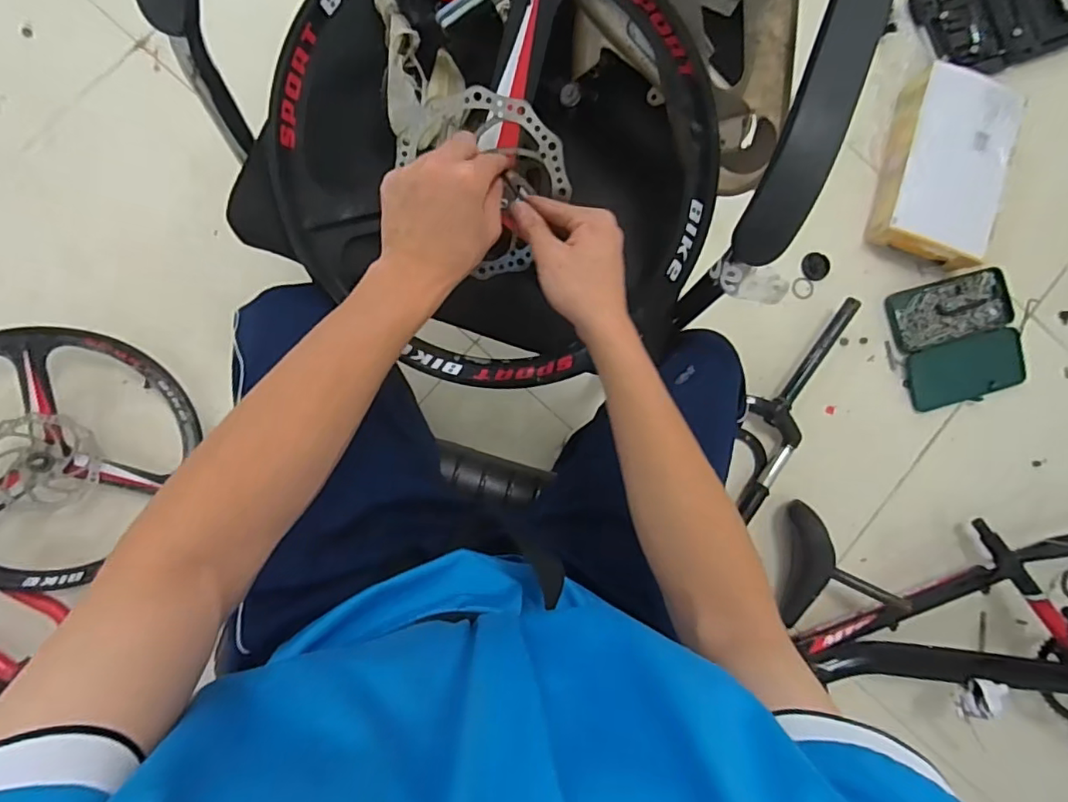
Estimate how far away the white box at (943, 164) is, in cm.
107.9
